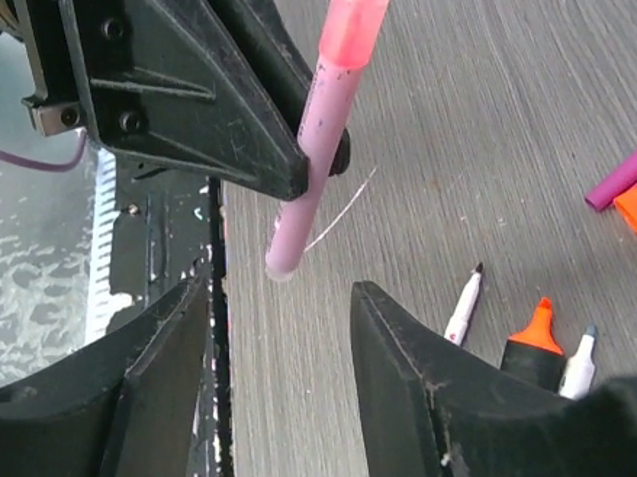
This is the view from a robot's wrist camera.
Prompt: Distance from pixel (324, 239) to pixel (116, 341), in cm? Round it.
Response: about 30 cm

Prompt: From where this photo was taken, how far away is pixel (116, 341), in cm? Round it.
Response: about 10 cm

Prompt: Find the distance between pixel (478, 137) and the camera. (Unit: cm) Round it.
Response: about 37 cm

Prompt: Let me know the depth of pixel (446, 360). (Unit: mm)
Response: about 91 mm

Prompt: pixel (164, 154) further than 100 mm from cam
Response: yes

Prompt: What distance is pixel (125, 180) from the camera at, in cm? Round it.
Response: about 51 cm

